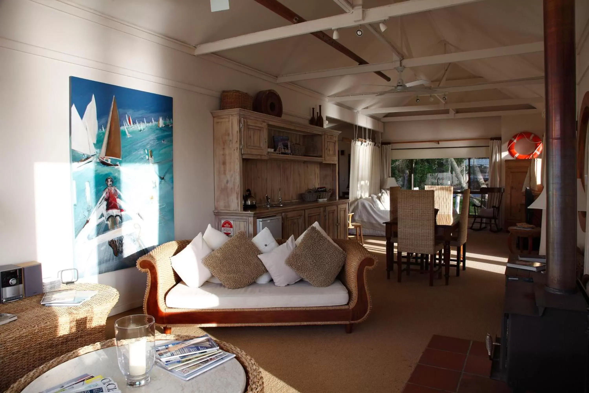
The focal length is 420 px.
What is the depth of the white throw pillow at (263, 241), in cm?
399.4
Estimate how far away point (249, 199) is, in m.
5.289
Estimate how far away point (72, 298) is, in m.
2.982
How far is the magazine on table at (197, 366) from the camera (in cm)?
198.2
